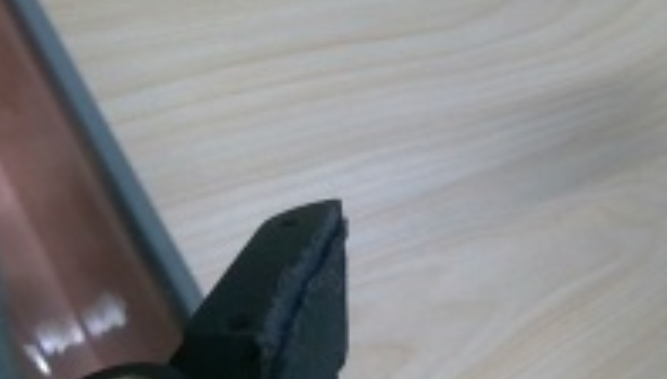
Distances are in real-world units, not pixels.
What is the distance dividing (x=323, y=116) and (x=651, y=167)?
0.163 meters

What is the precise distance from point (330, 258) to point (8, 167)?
0.187 metres

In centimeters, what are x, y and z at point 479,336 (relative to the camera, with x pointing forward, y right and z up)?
(27.1, 5.5, -5.6)

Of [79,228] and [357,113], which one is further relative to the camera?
[357,113]

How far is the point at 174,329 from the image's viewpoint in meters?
0.166

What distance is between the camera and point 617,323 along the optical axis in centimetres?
28.9

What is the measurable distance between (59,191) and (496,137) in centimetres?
18.6

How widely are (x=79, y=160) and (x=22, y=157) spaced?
6.1 cm

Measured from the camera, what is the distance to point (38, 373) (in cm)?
23.0

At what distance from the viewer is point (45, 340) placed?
0.235 metres

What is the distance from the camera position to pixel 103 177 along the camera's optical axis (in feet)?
0.574

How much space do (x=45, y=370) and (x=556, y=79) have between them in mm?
255

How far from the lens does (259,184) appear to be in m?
0.283

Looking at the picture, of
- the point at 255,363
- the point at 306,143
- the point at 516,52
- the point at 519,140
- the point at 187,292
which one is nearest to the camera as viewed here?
the point at 255,363

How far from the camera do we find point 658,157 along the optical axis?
346 millimetres

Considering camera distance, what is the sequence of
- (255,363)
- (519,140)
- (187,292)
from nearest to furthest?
(255,363)
(187,292)
(519,140)

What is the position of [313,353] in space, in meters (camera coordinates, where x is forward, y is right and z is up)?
(0.086, -0.002, -0.019)

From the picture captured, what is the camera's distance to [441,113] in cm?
32.5

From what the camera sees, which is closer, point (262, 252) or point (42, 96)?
point (262, 252)

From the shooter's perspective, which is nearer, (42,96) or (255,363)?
(255,363)

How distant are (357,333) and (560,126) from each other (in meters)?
0.150

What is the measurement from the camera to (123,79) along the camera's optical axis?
293 millimetres

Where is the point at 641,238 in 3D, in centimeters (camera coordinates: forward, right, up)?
(31.6, 14.0, -2.2)
